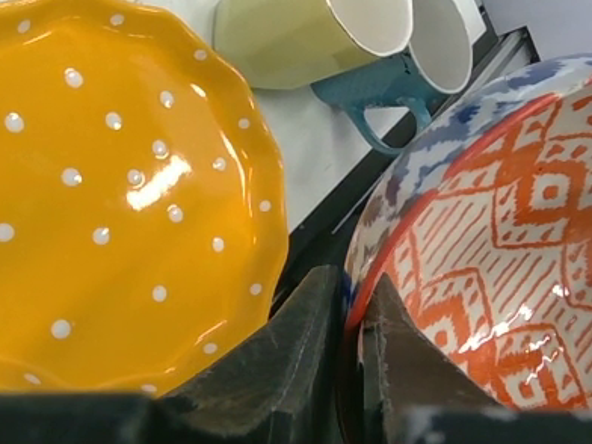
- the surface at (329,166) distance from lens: 50 centimetres
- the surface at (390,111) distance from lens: 55 centimetres
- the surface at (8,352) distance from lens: 28 centimetres
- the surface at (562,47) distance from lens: 74 centimetres
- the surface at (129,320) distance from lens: 32 centimetres
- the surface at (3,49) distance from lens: 29 centimetres
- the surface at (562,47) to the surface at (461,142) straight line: 72 centimetres
